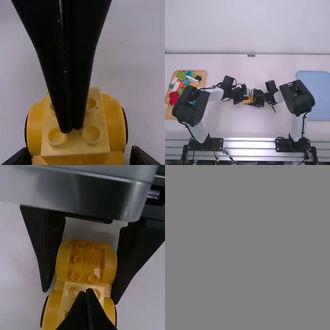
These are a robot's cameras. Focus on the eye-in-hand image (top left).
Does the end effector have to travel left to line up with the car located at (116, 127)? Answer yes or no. no
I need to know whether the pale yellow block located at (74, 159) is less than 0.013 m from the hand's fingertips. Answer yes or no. no
